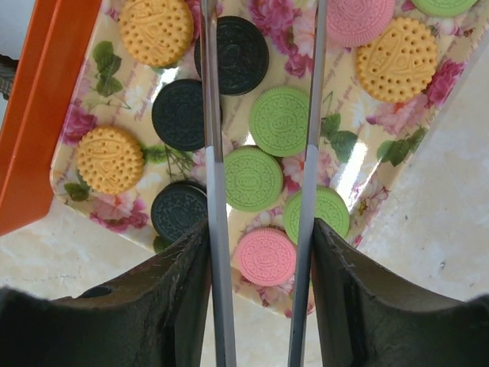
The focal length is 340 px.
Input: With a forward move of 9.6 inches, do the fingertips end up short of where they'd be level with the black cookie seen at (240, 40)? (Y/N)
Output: N
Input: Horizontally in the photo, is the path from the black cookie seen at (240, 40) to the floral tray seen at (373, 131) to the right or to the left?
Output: right
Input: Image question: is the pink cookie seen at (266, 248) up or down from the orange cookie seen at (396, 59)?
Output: down
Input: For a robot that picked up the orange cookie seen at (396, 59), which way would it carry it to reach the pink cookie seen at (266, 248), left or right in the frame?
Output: left
